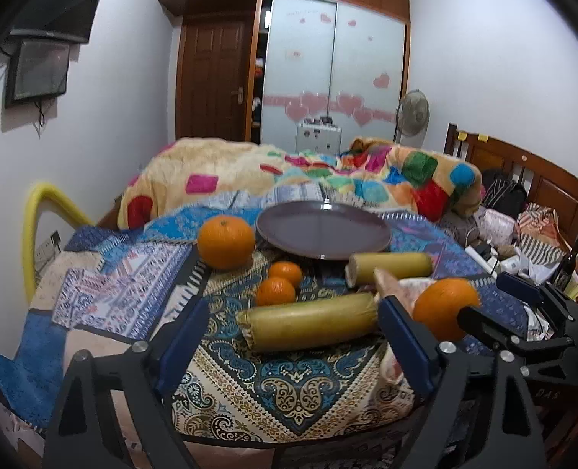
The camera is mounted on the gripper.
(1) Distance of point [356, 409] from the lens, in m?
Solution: 0.123 meters
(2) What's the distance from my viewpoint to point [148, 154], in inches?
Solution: 76.8 inches
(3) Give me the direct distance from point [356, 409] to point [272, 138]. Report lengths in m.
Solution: 2.199 meters
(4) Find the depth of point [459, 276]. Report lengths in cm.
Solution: 26.0 centimeters
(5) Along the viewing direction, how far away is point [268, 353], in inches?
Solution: 6.6 inches
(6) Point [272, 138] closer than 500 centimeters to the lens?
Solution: yes
